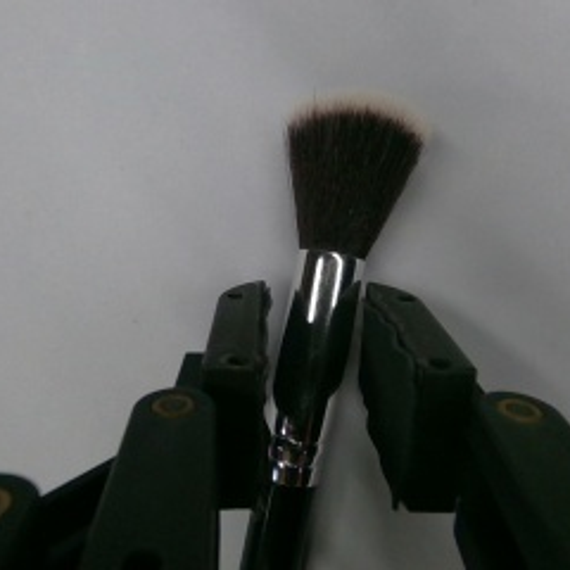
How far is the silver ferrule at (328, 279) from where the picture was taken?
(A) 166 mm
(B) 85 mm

B

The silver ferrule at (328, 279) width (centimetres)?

1.0 cm.

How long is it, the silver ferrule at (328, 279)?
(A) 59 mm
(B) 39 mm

B

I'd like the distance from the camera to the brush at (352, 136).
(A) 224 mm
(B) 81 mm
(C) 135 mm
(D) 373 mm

B

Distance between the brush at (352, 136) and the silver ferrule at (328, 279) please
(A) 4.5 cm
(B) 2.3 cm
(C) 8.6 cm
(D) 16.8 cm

B

